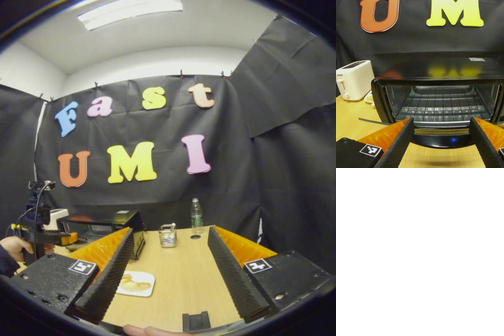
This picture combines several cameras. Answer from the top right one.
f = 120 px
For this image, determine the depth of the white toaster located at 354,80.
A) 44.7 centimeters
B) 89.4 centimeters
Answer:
A)
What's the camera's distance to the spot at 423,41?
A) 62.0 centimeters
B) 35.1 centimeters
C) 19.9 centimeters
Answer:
A)
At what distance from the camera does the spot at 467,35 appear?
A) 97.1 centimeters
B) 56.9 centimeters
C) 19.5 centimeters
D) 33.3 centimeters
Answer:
B)
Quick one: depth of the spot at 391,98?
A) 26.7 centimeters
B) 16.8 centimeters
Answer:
A)
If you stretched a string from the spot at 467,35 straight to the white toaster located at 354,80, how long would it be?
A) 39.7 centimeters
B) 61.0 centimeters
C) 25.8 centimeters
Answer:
B)
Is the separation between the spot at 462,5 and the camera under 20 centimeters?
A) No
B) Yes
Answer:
A)
